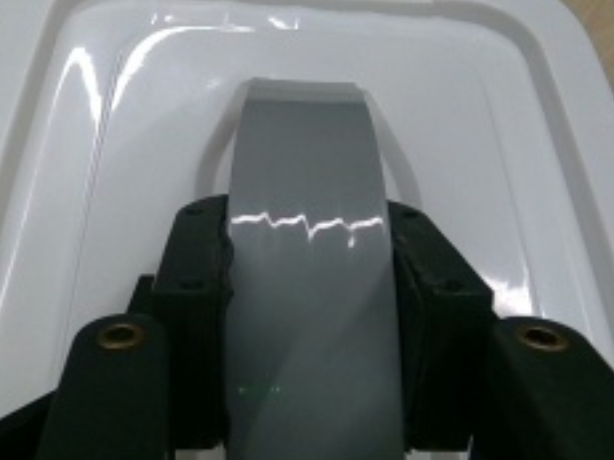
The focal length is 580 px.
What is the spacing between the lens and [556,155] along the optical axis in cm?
16.5

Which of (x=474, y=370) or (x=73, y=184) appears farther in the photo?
(x=73, y=184)

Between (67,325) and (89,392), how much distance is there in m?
0.057

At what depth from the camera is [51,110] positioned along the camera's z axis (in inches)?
5.89

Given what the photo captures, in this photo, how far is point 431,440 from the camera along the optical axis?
8.4cm

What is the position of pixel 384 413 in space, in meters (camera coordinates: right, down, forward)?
(0.011, 0.026, 0.083)

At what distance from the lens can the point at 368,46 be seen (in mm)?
178

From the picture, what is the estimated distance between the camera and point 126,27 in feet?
0.547

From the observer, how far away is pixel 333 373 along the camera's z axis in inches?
3.30

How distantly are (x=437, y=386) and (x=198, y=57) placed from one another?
0.406ft

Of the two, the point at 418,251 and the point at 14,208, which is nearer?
the point at 418,251

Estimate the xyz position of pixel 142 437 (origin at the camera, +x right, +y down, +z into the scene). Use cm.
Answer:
(-1.6, 2.0, 5.4)

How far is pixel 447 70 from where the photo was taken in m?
0.179

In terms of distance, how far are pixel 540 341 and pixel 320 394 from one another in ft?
0.097

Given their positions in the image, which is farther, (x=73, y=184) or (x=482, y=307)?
(x=73, y=184)

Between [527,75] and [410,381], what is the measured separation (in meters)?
0.130

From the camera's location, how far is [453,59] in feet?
0.592

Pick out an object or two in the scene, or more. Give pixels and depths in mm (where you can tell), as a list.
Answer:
- grey handle [307,166]
- white lid [46,166]: 138 mm
